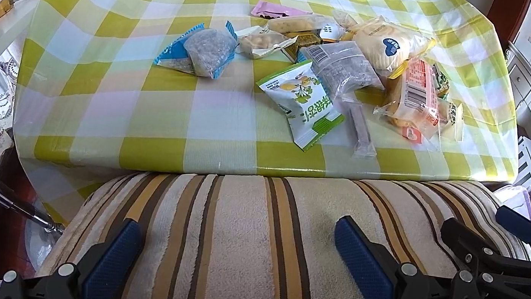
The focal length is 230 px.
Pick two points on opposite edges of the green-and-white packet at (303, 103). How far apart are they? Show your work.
Real size: about 6.6 cm
Opposite edges: (283, 71), (324, 135)
Size in the image = sqrt((324 - 283)^2 + (135 - 71)^2) = 76 px
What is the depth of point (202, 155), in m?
0.184
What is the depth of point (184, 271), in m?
0.096
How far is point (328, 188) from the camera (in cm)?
14.5
